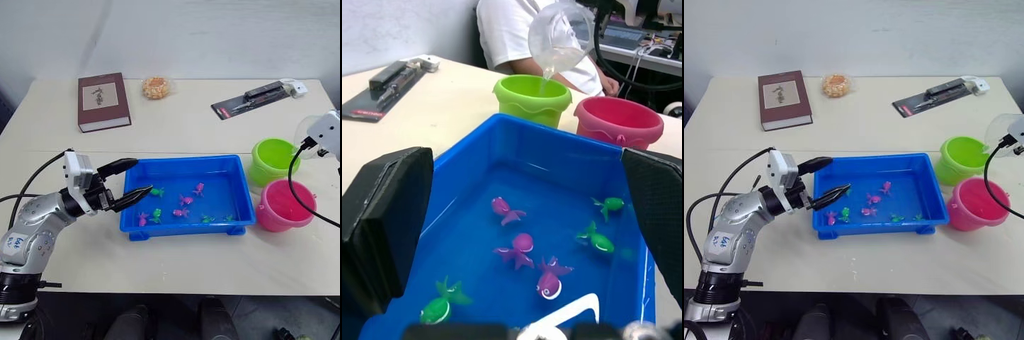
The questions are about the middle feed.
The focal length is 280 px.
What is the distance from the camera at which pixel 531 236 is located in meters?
0.269

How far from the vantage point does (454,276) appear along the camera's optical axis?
0.740ft

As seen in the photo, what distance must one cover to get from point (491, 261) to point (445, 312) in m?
0.060

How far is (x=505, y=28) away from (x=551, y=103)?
56.0cm

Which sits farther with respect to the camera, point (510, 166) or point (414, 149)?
point (510, 166)

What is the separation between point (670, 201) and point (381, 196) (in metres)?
0.070

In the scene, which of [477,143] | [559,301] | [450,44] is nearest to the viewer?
[559,301]

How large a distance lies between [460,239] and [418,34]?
0.727m

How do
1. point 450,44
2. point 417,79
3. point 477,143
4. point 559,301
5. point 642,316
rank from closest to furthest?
point 642,316 < point 559,301 < point 477,143 < point 417,79 < point 450,44

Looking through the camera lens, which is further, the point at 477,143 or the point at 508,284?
the point at 477,143

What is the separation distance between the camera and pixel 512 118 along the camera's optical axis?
0.337m

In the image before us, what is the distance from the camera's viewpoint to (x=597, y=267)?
0.804 feet

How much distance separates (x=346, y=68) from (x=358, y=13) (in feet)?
0.421

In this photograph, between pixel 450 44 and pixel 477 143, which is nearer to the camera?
pixel 477 143

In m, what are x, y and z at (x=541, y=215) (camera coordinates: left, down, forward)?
(-0.032, 0.048, 0.296)

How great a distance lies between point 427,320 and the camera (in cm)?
18.7

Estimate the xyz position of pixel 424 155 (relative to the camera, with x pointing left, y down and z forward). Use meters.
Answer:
(0.027, -0.005, 0.087)

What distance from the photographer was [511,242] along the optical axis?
26.1cm

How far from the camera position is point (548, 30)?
1.286ft

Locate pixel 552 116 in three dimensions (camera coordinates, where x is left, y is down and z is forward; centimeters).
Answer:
(-5.6, -7.4, 38.4)

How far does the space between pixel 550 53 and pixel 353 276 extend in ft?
1.349

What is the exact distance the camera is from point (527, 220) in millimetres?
288

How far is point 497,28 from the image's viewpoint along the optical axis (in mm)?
820
